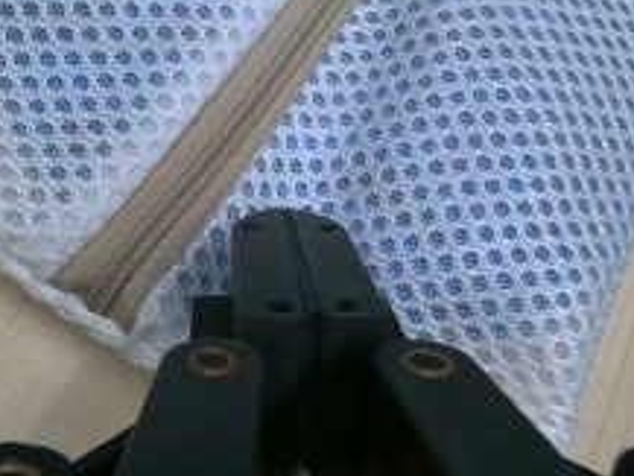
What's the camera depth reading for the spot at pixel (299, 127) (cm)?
11.5 cm
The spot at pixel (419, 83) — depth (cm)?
12.2 cm
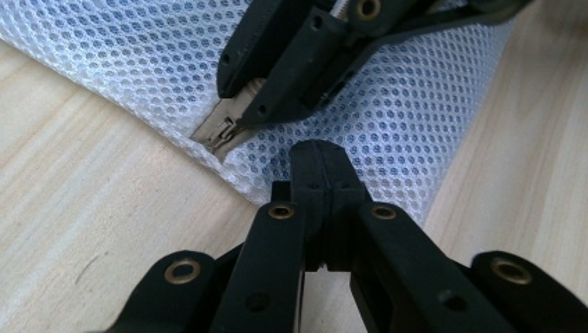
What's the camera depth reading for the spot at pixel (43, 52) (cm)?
11.0 cm
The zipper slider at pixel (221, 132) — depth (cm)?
10.7 cm
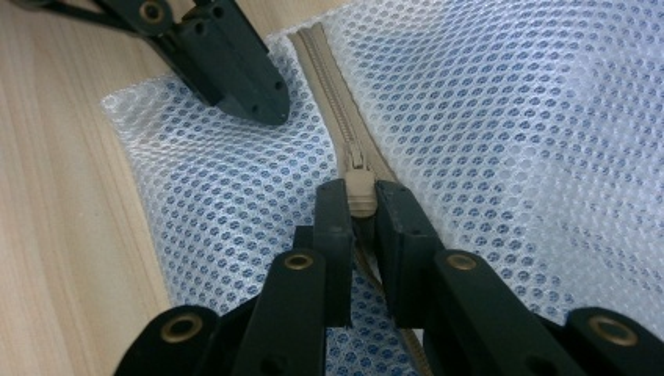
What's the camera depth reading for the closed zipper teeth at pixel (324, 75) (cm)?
13.1 cm
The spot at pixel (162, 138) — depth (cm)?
13.0 cm
